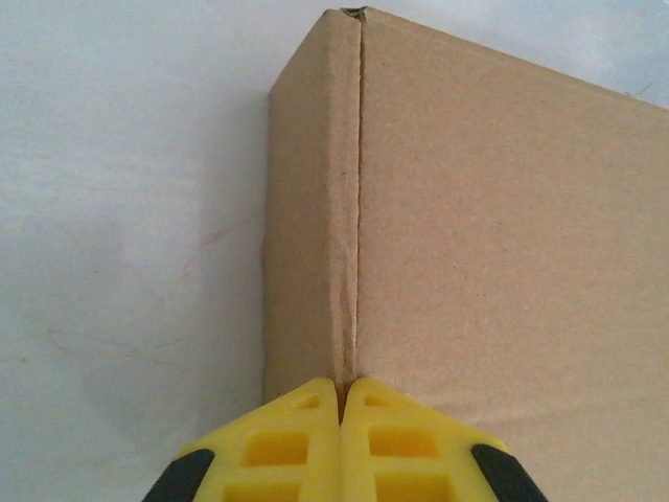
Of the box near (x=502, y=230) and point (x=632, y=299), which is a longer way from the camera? point (x=632, y=299)
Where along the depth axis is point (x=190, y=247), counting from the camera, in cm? 11.8 cm
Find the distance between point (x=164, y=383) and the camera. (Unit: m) 0.114 m
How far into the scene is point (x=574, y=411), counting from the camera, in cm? 13.2 cm
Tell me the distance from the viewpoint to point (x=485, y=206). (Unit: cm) 10.9 cm
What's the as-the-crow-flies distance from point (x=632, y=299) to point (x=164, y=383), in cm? 16.1 cm
